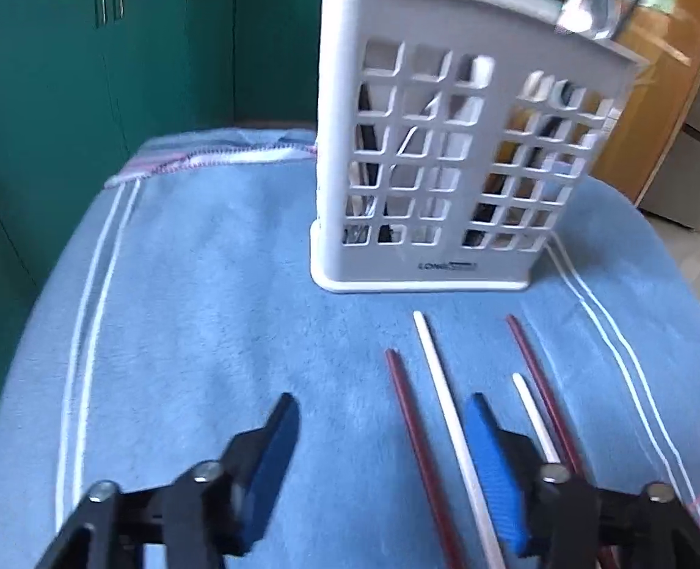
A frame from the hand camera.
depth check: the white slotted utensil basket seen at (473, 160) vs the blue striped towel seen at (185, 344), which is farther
The blue striped towel is further.
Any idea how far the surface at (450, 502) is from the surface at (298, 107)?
That's roughly 143.9 centimetres.
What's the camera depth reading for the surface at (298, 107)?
Maybe 132.4 centimetres.
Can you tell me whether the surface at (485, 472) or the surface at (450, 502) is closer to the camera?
The surface at (485, 472) sits closer.
